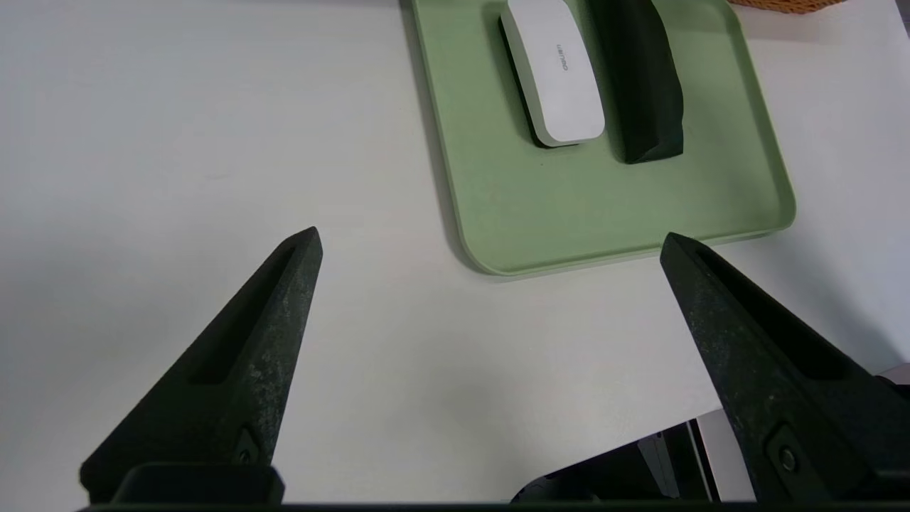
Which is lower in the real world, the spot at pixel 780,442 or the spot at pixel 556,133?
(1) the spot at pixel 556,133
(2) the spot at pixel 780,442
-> 1
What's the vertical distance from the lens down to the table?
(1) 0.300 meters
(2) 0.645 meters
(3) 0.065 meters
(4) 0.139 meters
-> 1
